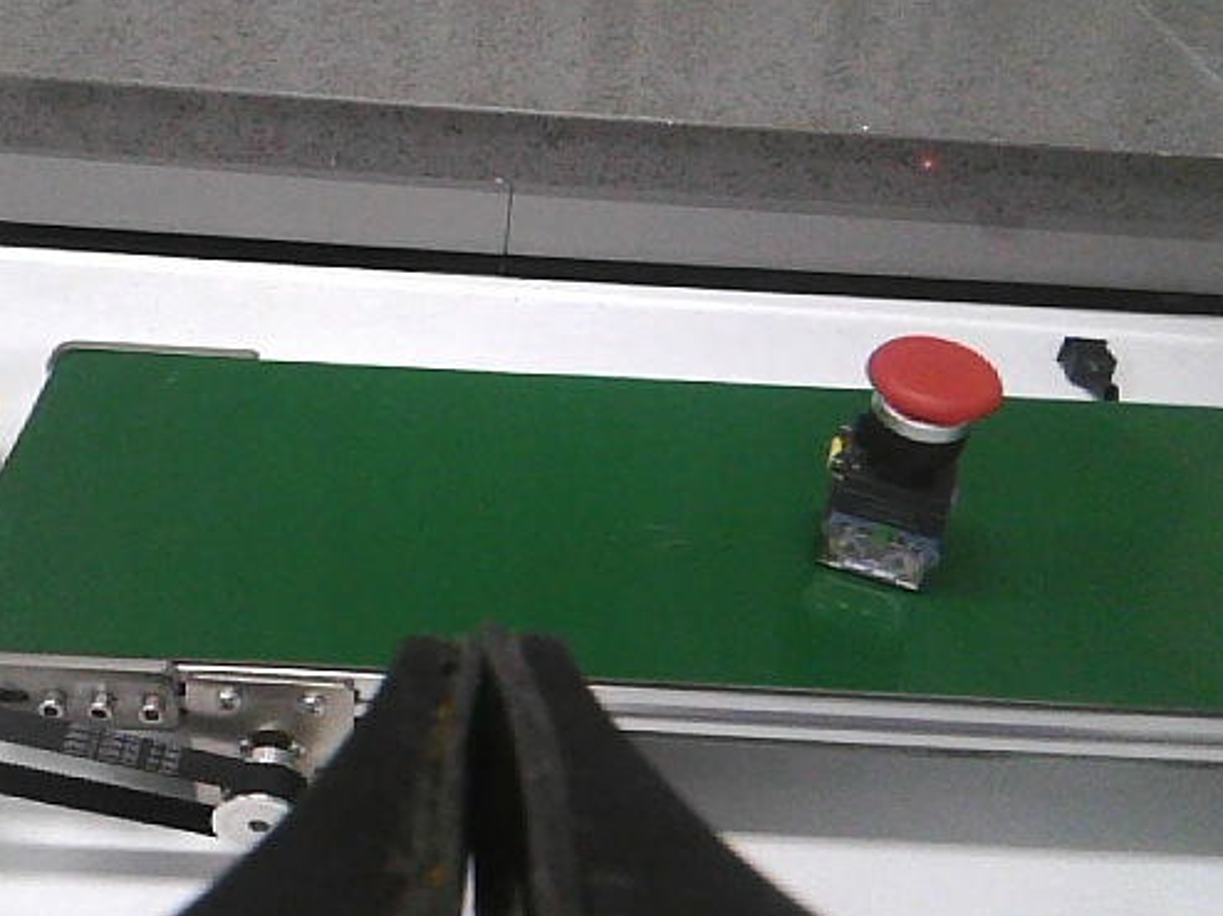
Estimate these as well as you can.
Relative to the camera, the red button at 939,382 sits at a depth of 14 in.
